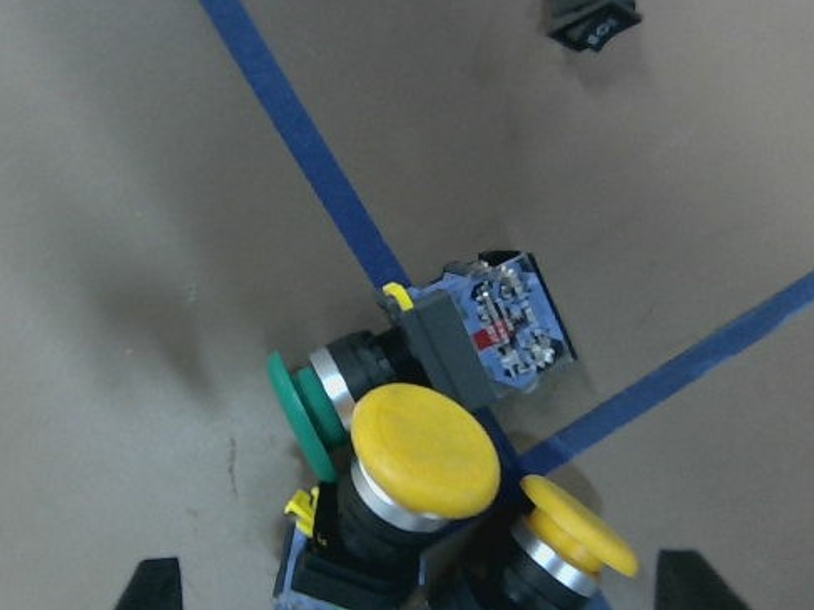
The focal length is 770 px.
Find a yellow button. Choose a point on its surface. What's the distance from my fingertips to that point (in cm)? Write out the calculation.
Where the fingertips would meet: at (412, 571), depth ≈ 16.0 cm
Yellow button: at (423, 448), depth ≈ 18.2 cm
Forward = object depth − fingertip depth = 18.2 − 16.0 = 2.2 cm
Right of the fingertips ≈ 0.4 cm
Down from the fingertips ≈ -2.1 cm
Straight-line distance = √(forward² + right² + down²) = √(2.2² + 0.4² + (-2.1)²) = 3.1 cm
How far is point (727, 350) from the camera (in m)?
0.242
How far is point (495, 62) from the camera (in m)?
0.226
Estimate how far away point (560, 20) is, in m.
0.211
